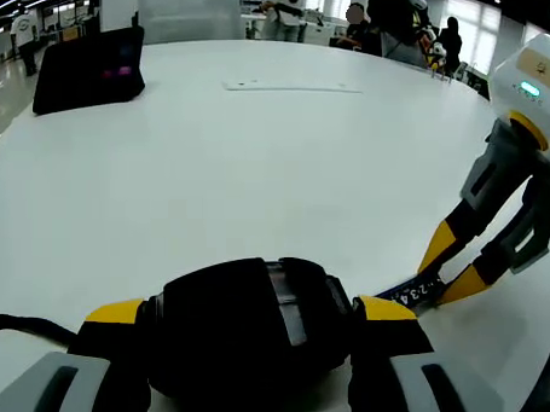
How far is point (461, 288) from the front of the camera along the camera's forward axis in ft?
0.47

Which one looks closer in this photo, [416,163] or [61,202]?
[61,202]

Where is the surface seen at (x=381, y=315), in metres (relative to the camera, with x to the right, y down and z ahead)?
(0.041, 0.043, 0.087)

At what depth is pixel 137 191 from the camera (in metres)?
0.21

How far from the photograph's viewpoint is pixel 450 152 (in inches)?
14.73

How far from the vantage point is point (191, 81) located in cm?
44.3

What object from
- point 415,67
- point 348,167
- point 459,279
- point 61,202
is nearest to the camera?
point 459,279

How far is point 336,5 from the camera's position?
485.3 cm

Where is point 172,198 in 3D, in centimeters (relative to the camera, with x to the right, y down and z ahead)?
(-9.2, -0.6, 21.6)

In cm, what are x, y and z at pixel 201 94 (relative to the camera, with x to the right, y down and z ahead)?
(-12.5, -18.9, 39.5)

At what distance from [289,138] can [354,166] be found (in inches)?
3.52

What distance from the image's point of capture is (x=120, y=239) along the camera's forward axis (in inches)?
6.90

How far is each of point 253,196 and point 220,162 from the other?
0.200ft

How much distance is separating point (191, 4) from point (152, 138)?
906 mm

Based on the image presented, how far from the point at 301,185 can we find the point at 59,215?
0.788 ft

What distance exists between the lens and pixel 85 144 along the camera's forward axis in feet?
0.85

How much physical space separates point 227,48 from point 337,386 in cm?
88.1

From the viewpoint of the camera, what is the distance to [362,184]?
266 mm

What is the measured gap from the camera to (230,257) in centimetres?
18.3

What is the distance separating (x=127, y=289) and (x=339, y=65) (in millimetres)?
805

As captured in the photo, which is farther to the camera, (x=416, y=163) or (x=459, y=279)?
(x=416, y=163)

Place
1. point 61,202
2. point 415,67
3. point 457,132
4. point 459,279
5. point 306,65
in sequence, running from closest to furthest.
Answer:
point 459,279
point 61,202
point 457,132
point 306,65
point 415,67

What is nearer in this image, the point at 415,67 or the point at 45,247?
the point at 45,247
